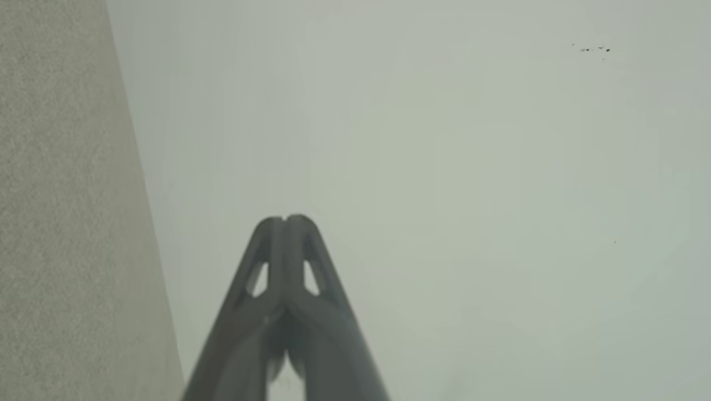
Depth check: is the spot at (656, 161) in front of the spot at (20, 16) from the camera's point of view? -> No
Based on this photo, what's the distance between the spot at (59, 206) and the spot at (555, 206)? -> 61.1 centimetres
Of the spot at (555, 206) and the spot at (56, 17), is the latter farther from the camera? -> No
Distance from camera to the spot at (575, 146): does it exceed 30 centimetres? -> Yes
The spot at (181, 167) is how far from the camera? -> 65.2 centimetres
